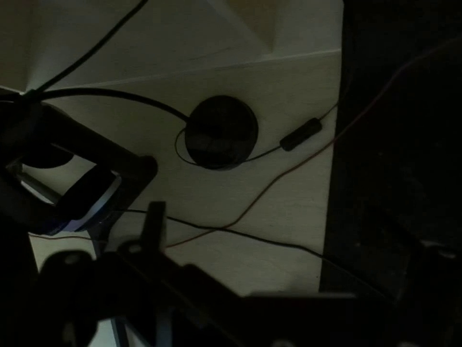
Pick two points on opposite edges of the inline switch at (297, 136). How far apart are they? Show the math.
Actual size ≈ 6.2 cm
Edge pixels: (281, 147), (320, 121)
Size in the image = sqrt((320 - 281)^2 + (147 - 121)^2) = 47 px
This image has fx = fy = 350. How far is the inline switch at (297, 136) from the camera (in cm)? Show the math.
Depth = focal length * actual size / size in the image = 350 * 6.2 / 47 = 46.2 cm
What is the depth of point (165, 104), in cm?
61.8
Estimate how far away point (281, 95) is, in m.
0.516
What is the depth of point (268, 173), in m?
0.518
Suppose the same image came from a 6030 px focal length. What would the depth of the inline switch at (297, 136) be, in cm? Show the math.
Depth = focal length * actual size / size in the image = 6030 * 6.2 / 47 = 795.4 cm
